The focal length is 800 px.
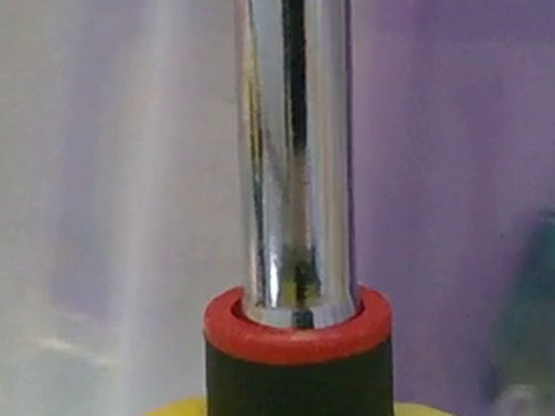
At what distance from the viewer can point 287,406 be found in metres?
0.07

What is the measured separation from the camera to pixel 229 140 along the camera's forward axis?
0.28 m

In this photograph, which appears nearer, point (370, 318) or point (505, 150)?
point (370, 318)

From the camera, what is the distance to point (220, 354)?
7.2cm

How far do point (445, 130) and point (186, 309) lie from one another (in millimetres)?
109

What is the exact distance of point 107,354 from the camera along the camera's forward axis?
0.961 feet

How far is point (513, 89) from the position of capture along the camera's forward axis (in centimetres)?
25.3

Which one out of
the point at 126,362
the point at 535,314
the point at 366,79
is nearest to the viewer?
the point at 535,314

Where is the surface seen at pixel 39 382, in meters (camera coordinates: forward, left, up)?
(0.301, 0.088, -0.065)

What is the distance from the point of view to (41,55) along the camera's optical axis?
1.019 feet

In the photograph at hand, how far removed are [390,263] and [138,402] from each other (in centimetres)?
10.4

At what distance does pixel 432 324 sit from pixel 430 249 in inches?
0.94

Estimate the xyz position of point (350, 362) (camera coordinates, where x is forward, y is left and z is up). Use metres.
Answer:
(0.070, -0.006, -0.013)

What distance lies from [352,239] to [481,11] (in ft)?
0.67

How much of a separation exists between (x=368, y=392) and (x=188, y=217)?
0.22 m

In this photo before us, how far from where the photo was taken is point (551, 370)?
245 millimetres

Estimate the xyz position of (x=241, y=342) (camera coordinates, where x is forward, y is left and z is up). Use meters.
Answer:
(0.071, 0.003, -0.012)

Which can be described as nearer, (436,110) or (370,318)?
(370,318)

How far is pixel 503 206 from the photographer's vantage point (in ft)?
0.83

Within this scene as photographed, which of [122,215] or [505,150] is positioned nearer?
[505,150]

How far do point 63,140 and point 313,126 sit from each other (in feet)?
0.82

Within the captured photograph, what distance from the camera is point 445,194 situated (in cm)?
25.8

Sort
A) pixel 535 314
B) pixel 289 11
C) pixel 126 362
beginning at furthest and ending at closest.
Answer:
pixel 126 362 > pixel 535 314 > pixel 289 11
